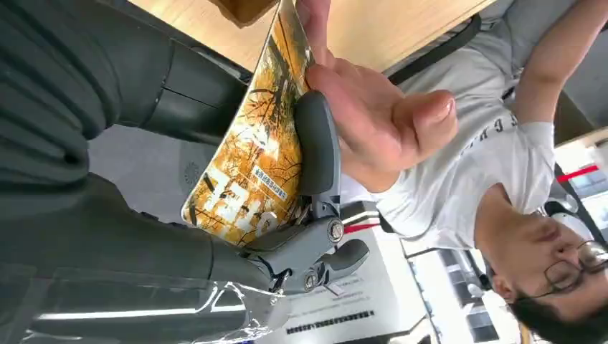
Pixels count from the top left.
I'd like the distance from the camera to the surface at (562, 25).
The camera is 664 mm from the surface at (562, 25).

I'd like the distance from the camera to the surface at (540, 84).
The camera is 719 mm from the surface at (540, 84).

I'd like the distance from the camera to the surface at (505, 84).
The camera is 801 mm from the surface at (505, 84).

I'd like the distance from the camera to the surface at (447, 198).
The camera is 659 mm from the surface at (447, 198).

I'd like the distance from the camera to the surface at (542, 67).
The camera is 711 mm from the surface at (542, 67).

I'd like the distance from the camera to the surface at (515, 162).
The camera is 675 mm from the surface at (515, 162).

